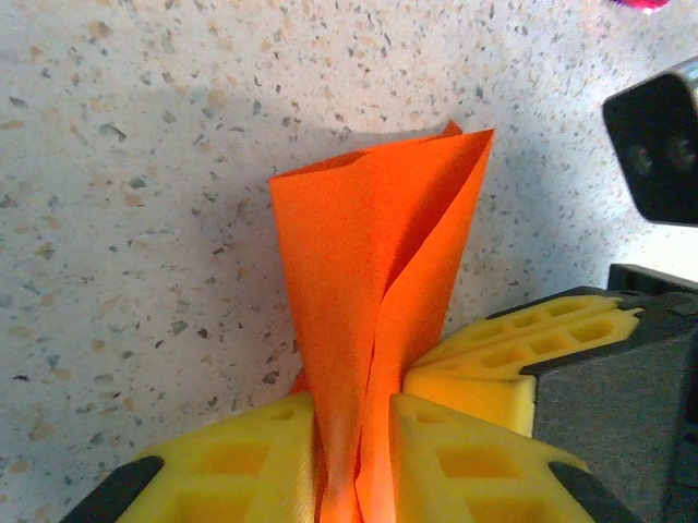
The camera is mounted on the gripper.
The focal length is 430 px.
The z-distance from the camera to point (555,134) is 16.5 cm.
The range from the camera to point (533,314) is 13.3 cm.
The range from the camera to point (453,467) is 7.2 cm.
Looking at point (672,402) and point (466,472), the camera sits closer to point (466,472).
